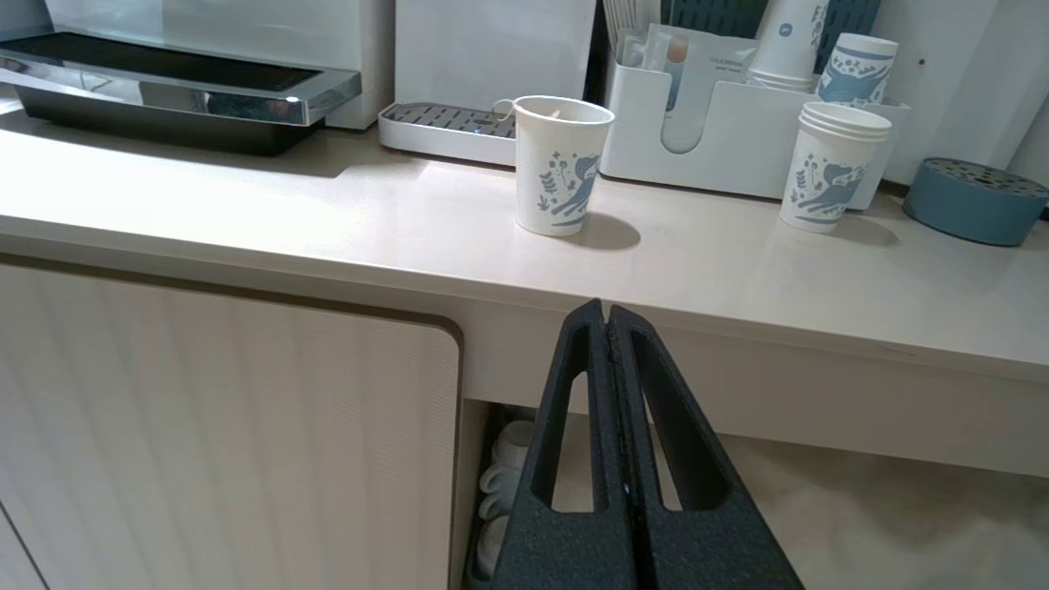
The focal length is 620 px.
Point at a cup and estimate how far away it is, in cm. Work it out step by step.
Location: (545, 184)
Edges: (520, 226), (558, 97)
Span in pixels = sqrt((558 - 520)^2 + (226 - 97)^2) = 134 px
True span: about 10.4 cm
Distance = focal length * true span / span in pixels = 620 * 10.4 / 134 = 48.1 cm
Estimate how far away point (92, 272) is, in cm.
41.9
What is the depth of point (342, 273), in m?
0.41
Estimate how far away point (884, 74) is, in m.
0.57
